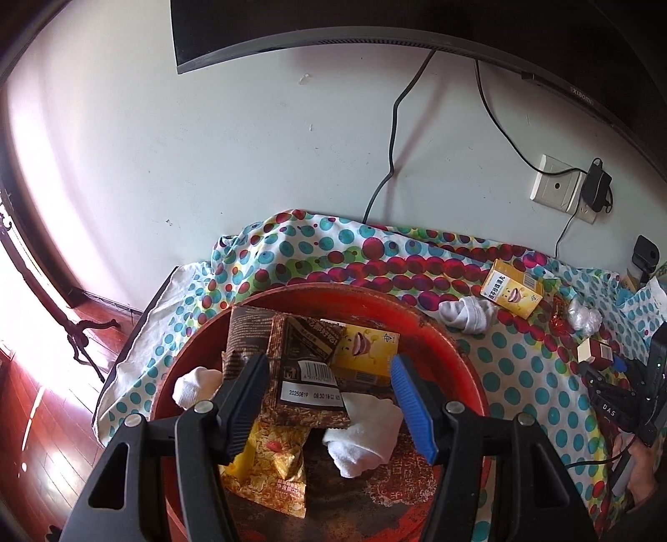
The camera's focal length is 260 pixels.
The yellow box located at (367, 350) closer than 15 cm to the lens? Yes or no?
No.
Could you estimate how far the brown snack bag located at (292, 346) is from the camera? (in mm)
201 mm.
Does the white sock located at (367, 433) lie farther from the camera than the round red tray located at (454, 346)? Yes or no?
No.
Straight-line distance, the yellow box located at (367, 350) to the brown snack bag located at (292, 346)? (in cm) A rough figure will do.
8 cm.
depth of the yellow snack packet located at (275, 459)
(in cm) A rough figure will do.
18 cm.
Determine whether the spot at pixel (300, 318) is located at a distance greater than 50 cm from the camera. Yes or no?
No.
